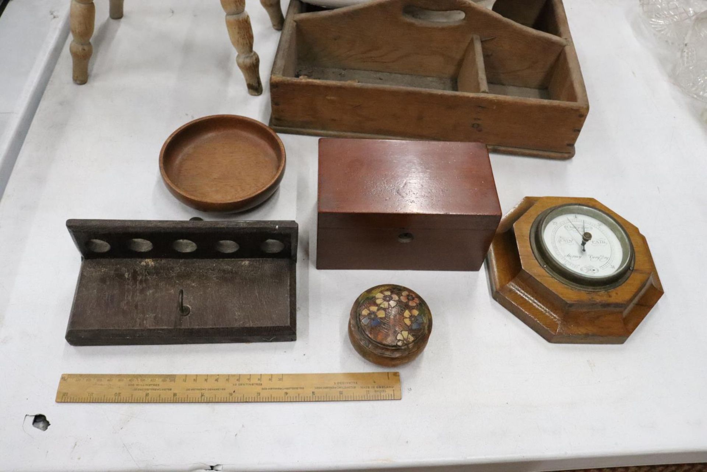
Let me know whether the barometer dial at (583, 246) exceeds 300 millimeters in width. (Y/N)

N

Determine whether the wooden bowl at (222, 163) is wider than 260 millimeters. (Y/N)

N

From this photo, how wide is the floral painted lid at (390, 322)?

around 74 millimeters

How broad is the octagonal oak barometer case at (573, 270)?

around 166 millimeters

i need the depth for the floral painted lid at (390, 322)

around 814 millimeters

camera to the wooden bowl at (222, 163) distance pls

around 946 millimeters

